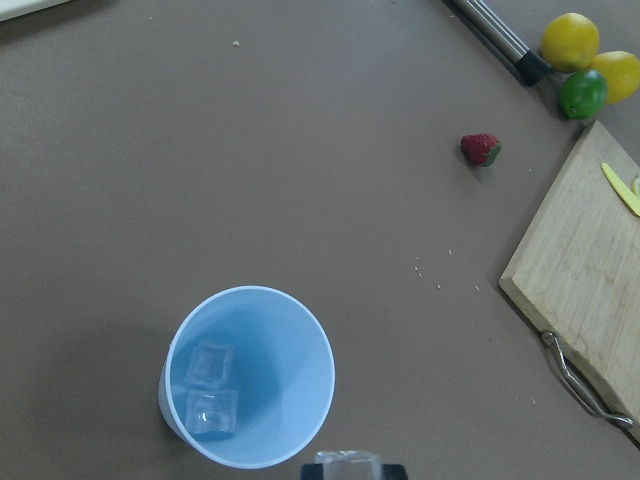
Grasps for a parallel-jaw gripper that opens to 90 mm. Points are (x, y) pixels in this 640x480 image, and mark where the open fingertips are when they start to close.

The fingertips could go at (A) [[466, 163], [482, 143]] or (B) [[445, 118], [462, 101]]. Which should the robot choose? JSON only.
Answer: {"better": "A", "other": "misses"}

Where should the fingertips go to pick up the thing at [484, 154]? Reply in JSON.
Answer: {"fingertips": [[451, 137], [498, 169]]}

